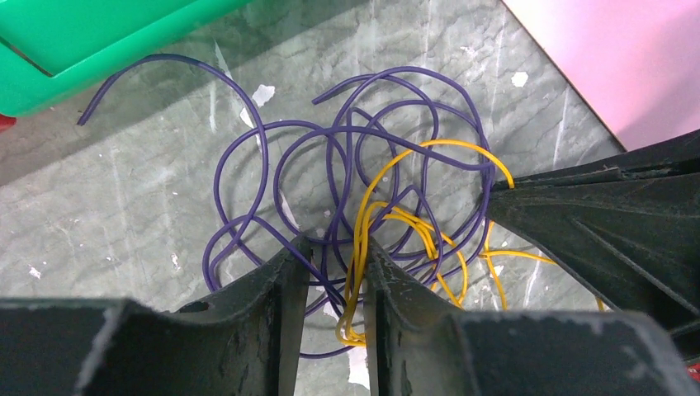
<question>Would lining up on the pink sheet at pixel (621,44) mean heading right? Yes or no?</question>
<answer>yes</answer>
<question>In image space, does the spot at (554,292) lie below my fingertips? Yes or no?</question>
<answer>yes</answer>
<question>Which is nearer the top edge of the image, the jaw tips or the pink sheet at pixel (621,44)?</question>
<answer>the pink sheet at pixel (621,44)</answer>
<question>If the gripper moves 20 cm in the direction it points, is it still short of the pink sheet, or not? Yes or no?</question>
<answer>no</answer>
